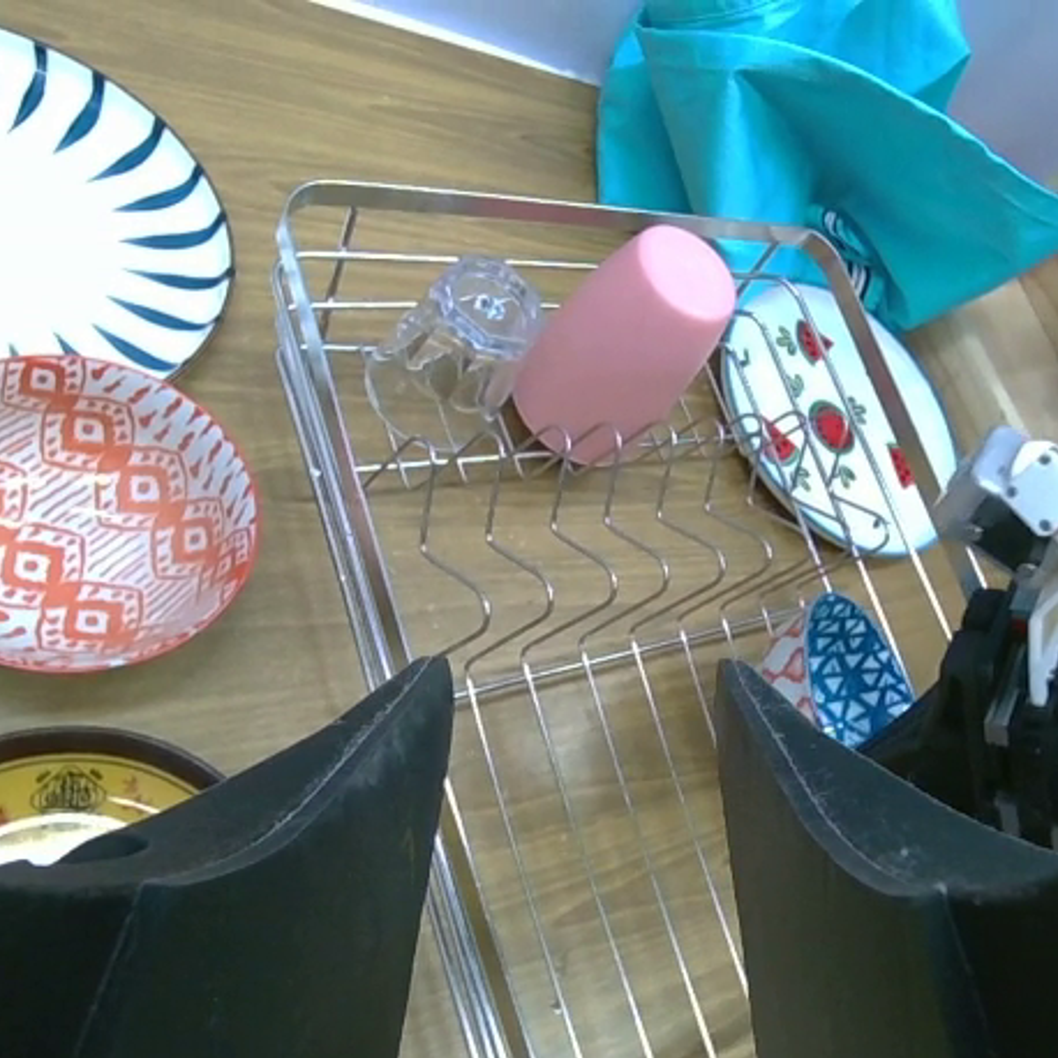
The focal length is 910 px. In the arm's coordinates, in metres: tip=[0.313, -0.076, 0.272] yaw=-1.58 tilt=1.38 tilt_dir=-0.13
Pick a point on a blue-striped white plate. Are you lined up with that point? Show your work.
Blue-striped white plate: pixel (12, 209)
Spot straight below the gripper: (266, 878)
Gap right in the picture ≈ -0.153 m
Gap up in the picture ≈ 0.263 m
Picture right, in the arm's axes = (cos(yaw), sin(yaw)) = (cos(-1.58), sin(-1.58)) = (-0.009, -1.000)
Picture up, in the arm's axes = (-sin(yaw), cos(yaw)) = (1.000, -0.009)
Move = gap right * picture right + gap up * picture up = -0.153 * (-0.009, -1.000) + 0.263 * (1.000, -0.009) = (0.264, 0.151) m
Target = tip + move = (0.313, -0.076) + (0.264, 0.151) = (0.577, 0.075) m
Length of the move = sqrt(0.264^2 + 0.151^2) = 0.304 m
Lined up (within 0.02 m)? 0.304 >= 0.02, so no
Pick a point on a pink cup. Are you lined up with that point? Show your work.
Pink cup: pixel (617, 343)
Spot straight below the gripper: (266, 878)
Gap right in the picture ≈ 0.096 m
Gap up in the picture ≈ 0.228 m
Picture right, in the arm's axes = (cos(yaw), sin(yaw)) = (cos(-1.58), sin(-1.58)) = (-0.009, -1.000)
Picture up, in the arm's axes = (-sin(yaw), cos(yaw)) = (1.000, -0.009)
Move = gap right * picture right + gap up * picture up = 0.096 * (-0.009, -1.000) + 0.228 * (1.000, -0.009) = (0.227, -0.098) m
Target = tip + move = (0.313, -0.076) + (0.227, -0.098) = (0.540, -0.174) m
Length of the move = sqrt(0.227^2 + (-0.098)^2) = 0.247 m
Lined up (within 0.02 m)? 0.247 >= 0.02, so no
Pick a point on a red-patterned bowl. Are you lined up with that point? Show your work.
Red-patterned bowl: pixel (61, 509)
Spot straight below the gripper: (266, 878)
Gap right in the picture ≈ -0.101 m
Gap up in the picture ≈ 0.127 m
Picture right, in the arm's axes = (cos(yaw), sin(yaw)) = (cos(-1.58), sin(-1.58)) = (-0.009, -1.000)
Picture up, in the arm's axes = (-sin(yaw), cos(yaw)) = (1.000, -0.009)
Move = gap right * picture right + gap up * picture up = -0.101 * (-0.009, -1.000) + 0.127 * (1.000, -0.009) = (0.128, 0.100) m
Target = tip + move = (0.313, -0.076) + (0.128, 0.100) = (0.441, 0.024) m
Length of the move = sqrt(0.128^2 + 0.100^2) = 0.162 m
Lined up (within 0.02 m)? 0.162 >= 0.02, so no
